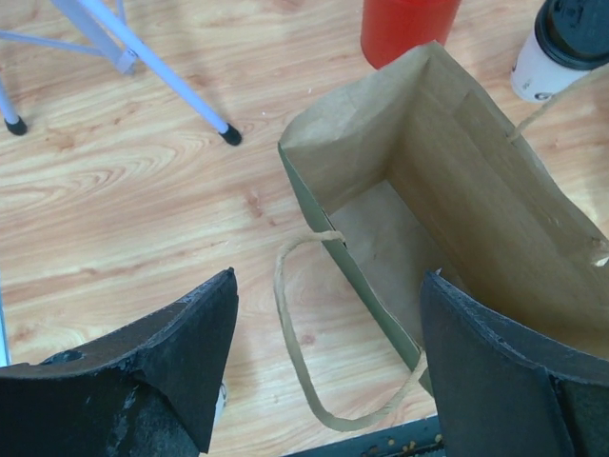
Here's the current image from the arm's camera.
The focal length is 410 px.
Operator: Tell me if the surface at (324, 163) is nearer to the camera than 60 cm.
Robot: yes
Operator: Measure the surface at (324, 163) to the surface at (509, 84), straight line. In centimeters, please.
Robot: 34.4
Operator: Distance from camera: which is greater, the surface at (509, 84) or the surface at (577, 24)?
Robot: surface at (509, 84)
Operator: Depth estimate for the surface at (528, 181), please. In centimeters, please.
Robot: 23.2
Operator: Between the surface at (240, 281) and the surface at (528, 181), what's the distance, in centimeters?
Robot: 34.1
Operator: From the surface at (339, 284), how far is the surface at (577, 24), in centimeters?
Robot: 35.7
Operator: Tell me the distance between the camera and the surface at (224, 292). In centimeters, please.
Robot: 13.0
Operator: What is the depth value of the surface at (339, 284), in centimeters?
Robot: 47.7
